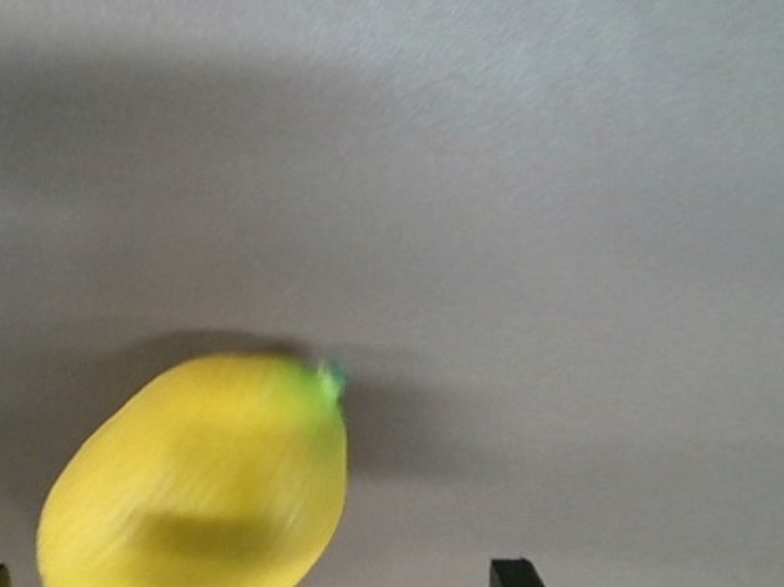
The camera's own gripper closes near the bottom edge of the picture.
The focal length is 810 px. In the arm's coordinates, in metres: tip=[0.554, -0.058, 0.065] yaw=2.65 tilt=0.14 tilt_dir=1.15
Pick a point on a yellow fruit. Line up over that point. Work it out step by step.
Yellow fruit: at (197, 506)
Going straight down, the gripper lands at: (254, 551)
Offset right in the picture ≈ -0.011 m
Offset up in the picture ≈ 0.011 m
Picture right, in the arm's axes = (cos(yaw), sin(yaw)) = (cos(2.65), sin(2.65)) = (-0.882, 0.472)
Picture up, in the arm's axes = (-sin(yaw), cos(yaw)) = (-0.472, -0.882)
Move = offset right * picture right + offset up * picture up = -0.011 * (-0.882, 0.472) + 0.011 * (-0.472, -0.882) = (0.005, -0.015) m
New position = tip + move = (0.554, -0.058) + (0.005, -0.015) = (0.559, -0.073) m
Distance to move = sqrt(0.005^2 + (-0.015)^2) = 0.016 m
Lined up before moving (within 0.02 m)? 0.016 < 0.02, so yes
